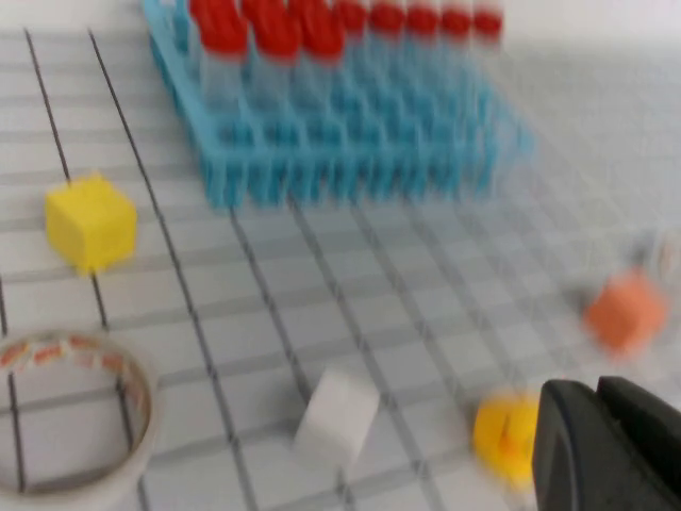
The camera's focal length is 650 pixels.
Seen from the camera, does reaching the tape roll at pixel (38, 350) from its left put the hand between the orange cube at pixel (630, 311) and the tape roll? no
In the camera image, the orange cube at pixel (630, 311) is absent from which side of the yellow rubber duck: right or left? left
Suppose I mirror this picture across its horizontal axis. Would the yellow rubber duck then appear on the right or left? right
With x increasing rightward, is the step dx from the tape roll to the image centre positive? yes
